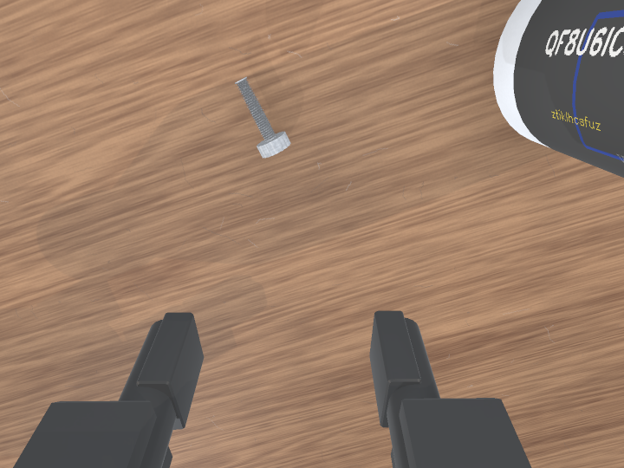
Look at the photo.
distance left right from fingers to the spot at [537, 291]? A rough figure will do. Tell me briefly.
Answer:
Probably 12 centimeters to the right.
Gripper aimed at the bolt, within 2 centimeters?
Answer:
no
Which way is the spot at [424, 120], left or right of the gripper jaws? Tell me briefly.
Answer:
That's right.
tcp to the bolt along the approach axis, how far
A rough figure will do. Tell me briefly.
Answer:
5 centimeters or so.
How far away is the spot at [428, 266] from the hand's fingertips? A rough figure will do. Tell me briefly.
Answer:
Roughly 8 centimeters.
